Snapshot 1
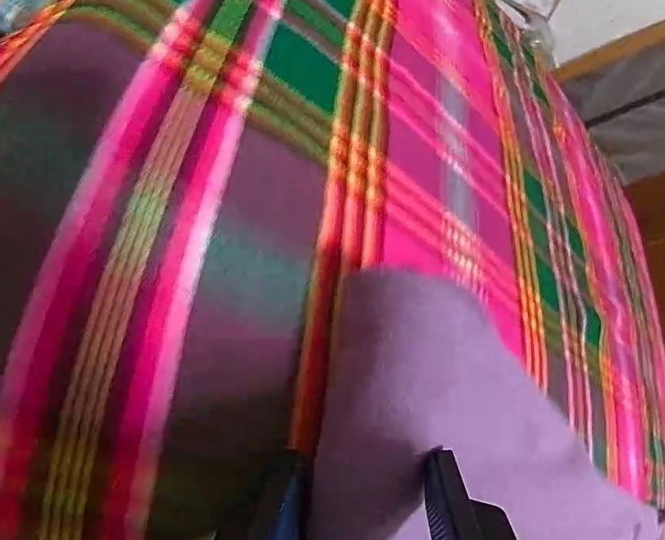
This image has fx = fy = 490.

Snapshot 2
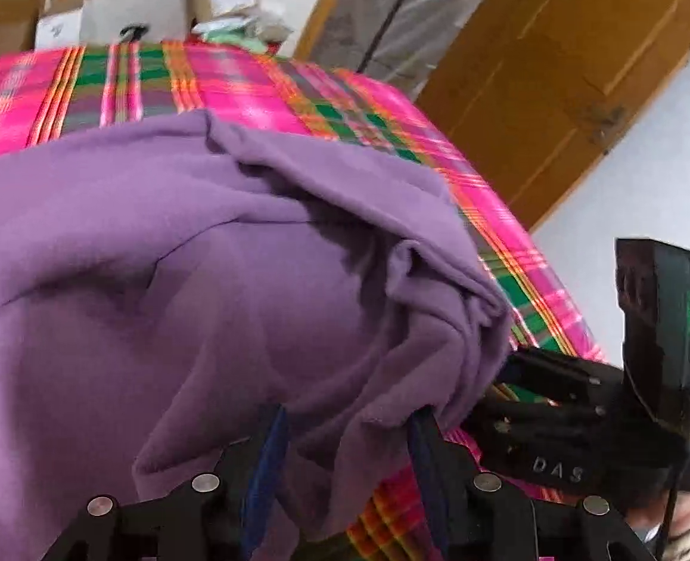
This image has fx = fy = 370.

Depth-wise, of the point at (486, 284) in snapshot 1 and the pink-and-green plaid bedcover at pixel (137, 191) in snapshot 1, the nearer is the pink-and-green plaid bedcover at pixel (137, 191) in snapshot 1.
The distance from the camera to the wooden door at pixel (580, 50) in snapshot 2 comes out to 97.5 cm.
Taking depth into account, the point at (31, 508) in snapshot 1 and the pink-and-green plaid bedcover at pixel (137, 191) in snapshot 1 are 8.2 cm apart.
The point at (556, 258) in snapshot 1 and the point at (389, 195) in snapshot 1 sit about 19.7 cm from each other.
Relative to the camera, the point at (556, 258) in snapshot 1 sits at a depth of 33.6 cm.
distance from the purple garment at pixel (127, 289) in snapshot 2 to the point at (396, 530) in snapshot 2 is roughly 17.4 cm
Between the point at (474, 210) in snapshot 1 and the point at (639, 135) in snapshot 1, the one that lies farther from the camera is the point at (639, 135) in snapshot 1.
